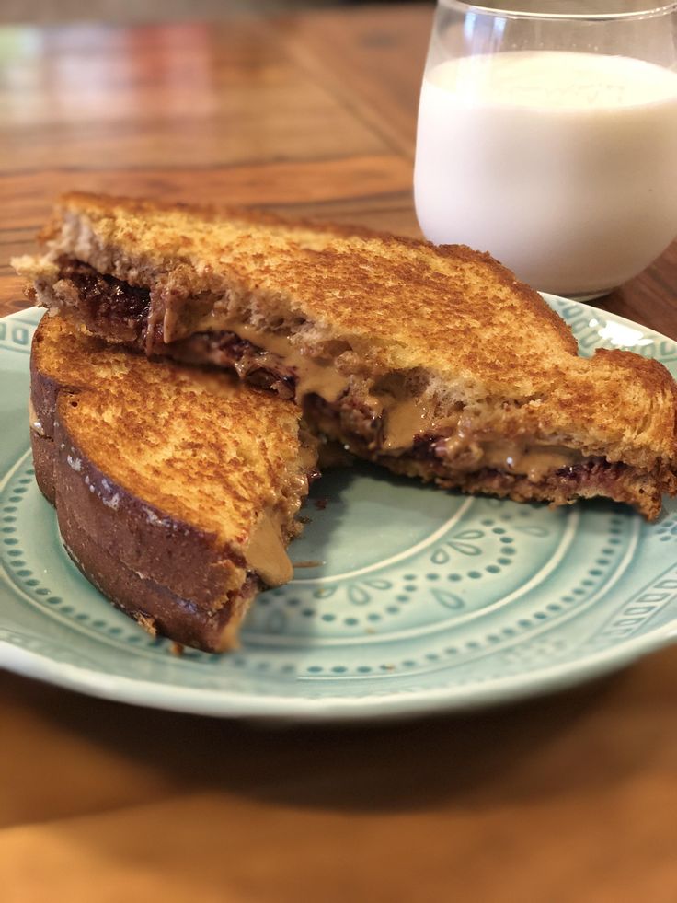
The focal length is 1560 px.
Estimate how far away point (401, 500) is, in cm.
33.6
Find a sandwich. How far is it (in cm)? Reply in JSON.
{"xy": [166, 481], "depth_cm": 30.1}
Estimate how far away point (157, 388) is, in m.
0.332
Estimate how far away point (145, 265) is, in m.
0.344
